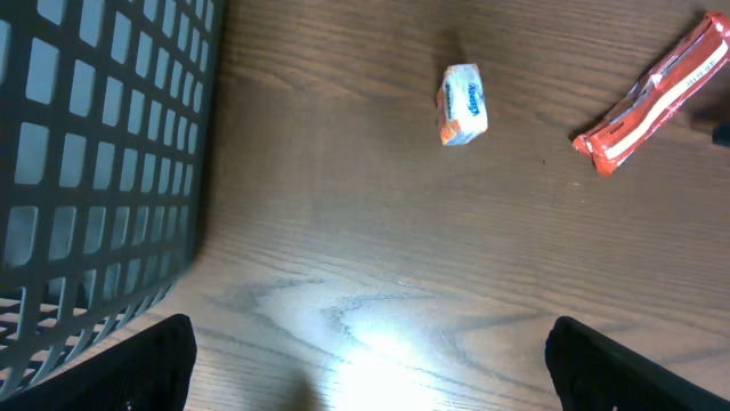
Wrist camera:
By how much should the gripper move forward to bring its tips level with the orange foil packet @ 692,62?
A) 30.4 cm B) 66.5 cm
A

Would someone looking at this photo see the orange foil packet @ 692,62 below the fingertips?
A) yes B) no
B

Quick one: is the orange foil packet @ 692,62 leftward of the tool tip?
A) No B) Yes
A

